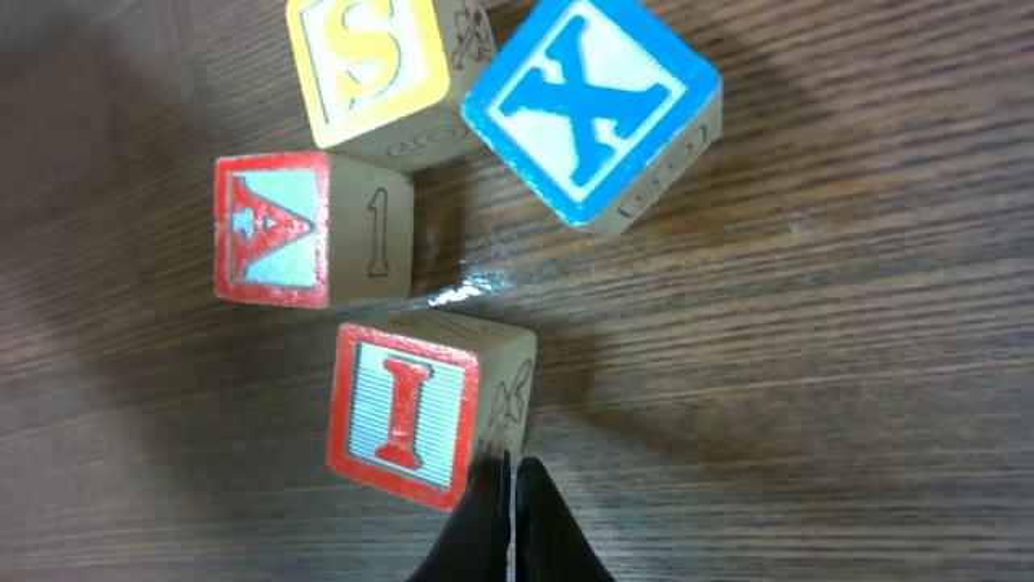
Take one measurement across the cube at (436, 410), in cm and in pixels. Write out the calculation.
Physical span ≈ 4.0 cm
Edge pixels: (334, 397), (526, 422)
Apparent span = √((526 - 334)² + (422 - 397)²) = 194 px
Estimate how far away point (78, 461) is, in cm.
17.7
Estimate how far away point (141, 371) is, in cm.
16.3
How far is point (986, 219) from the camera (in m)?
0.09
